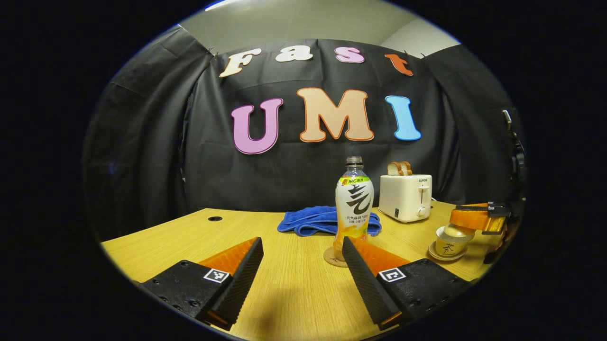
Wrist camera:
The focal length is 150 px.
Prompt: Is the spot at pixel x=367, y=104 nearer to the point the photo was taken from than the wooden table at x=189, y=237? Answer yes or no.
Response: no

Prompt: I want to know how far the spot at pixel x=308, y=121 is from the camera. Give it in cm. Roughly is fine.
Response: around 76 cm

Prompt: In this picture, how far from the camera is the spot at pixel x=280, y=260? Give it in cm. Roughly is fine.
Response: around 26 cm

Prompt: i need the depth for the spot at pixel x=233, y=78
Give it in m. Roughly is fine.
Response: around 0.83 m

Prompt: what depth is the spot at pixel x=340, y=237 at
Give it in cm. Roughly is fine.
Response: around 24 cm

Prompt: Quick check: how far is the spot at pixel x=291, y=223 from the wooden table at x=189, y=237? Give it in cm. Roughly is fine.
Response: around 32 cm

